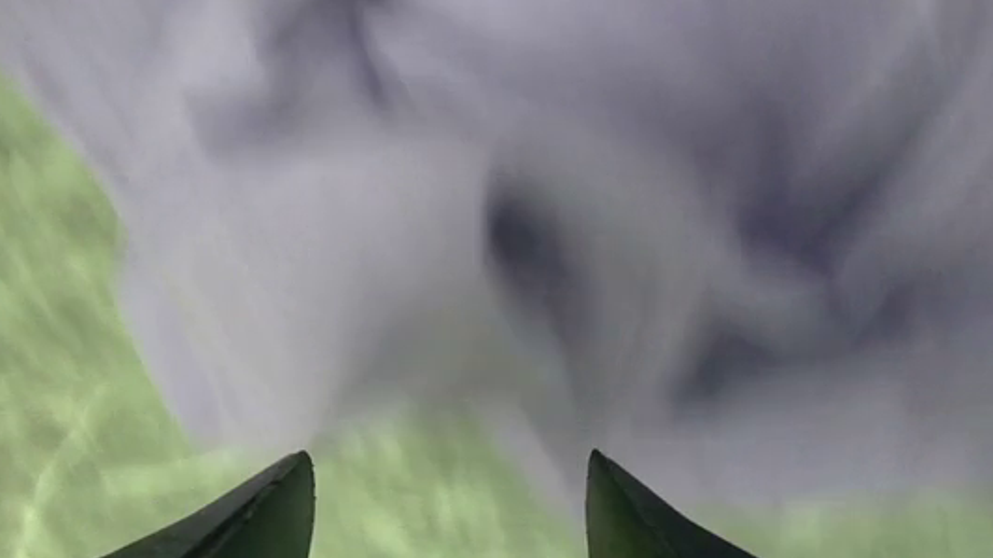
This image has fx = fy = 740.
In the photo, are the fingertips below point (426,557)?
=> no
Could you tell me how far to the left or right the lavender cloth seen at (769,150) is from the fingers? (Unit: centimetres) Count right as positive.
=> 7.0
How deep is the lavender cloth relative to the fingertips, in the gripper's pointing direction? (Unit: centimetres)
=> 6.1
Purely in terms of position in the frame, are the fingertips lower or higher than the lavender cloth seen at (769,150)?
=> lower
